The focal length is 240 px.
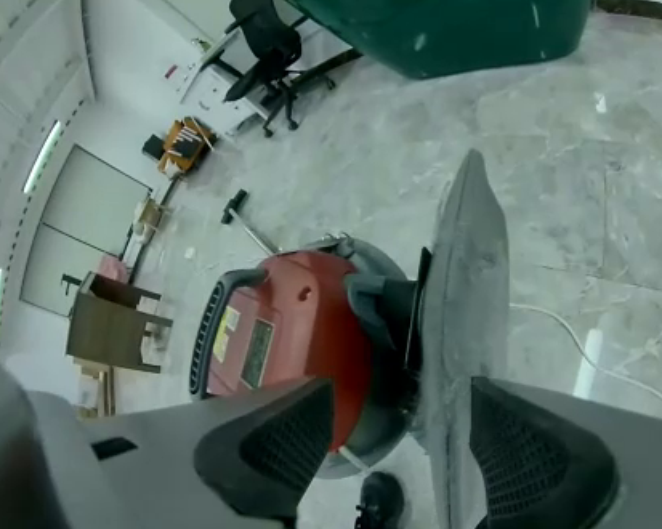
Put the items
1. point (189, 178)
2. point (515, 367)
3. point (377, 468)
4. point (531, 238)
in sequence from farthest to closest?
point (189, 178)
point (377, 468)
point (531, 238)
point (515, 367)

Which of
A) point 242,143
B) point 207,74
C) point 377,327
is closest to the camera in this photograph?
point 377,327

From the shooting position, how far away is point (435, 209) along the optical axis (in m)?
0.637

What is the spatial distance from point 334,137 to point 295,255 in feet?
3.679

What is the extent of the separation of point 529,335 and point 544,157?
1.563ft

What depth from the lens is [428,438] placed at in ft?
0.378

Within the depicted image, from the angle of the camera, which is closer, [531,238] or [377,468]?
[531,238]

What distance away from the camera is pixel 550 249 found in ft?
1.290

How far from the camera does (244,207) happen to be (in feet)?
5.142

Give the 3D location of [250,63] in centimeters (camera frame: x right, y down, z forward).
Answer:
(-73.3, -160.3, 167.4)

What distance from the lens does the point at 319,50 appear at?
1.574 metres

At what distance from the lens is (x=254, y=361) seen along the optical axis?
0.215m

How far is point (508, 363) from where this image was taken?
389mm

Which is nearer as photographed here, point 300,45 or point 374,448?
point 374,448

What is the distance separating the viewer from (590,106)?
37.7 centimetres

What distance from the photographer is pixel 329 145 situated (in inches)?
45.81

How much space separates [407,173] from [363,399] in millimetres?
739

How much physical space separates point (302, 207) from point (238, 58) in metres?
1.588

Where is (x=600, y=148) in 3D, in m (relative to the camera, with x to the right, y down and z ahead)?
(0.669, -0.314, 0.346)

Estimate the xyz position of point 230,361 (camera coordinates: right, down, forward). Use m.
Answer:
(-0.108, 0.099, 0.246)

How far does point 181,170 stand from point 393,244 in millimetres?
4152

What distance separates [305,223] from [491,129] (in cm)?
78.2

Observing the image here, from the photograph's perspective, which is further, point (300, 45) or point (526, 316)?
point (300, 45)
